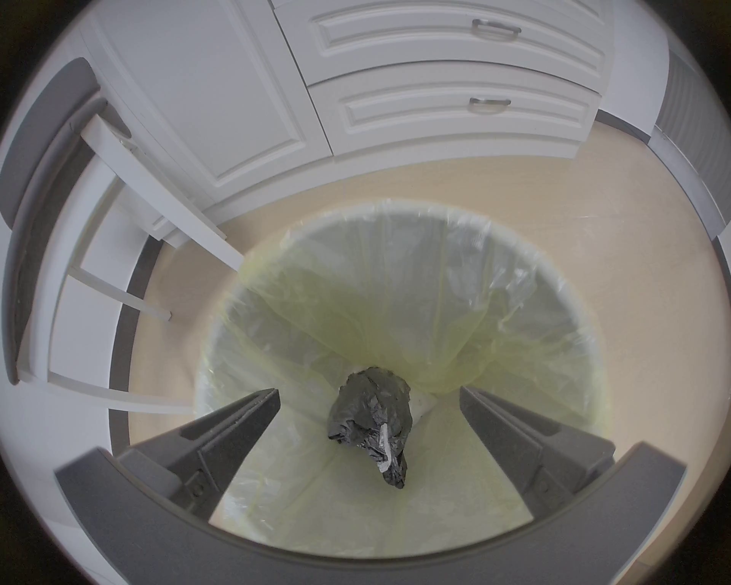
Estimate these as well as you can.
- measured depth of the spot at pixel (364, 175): 51 cm
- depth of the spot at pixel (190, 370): 39 cm
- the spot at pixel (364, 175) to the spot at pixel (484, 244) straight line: 51 cm
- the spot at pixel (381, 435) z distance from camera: 12 cm
